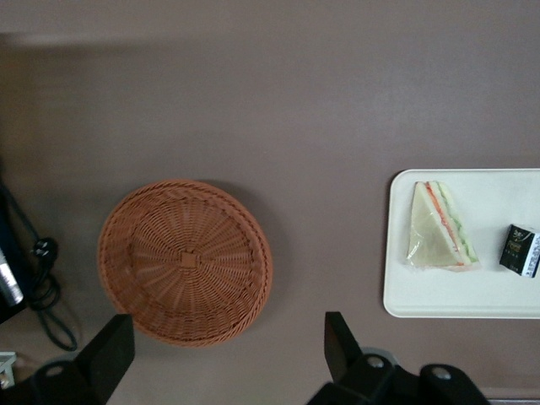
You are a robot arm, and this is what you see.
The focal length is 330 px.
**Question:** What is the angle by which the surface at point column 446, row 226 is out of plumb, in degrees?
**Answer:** 89

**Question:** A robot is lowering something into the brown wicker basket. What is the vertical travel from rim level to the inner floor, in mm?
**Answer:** 43

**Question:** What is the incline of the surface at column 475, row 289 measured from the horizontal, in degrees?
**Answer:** 1

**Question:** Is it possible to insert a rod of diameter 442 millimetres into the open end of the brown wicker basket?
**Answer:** no

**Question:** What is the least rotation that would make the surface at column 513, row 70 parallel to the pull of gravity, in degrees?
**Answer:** 90

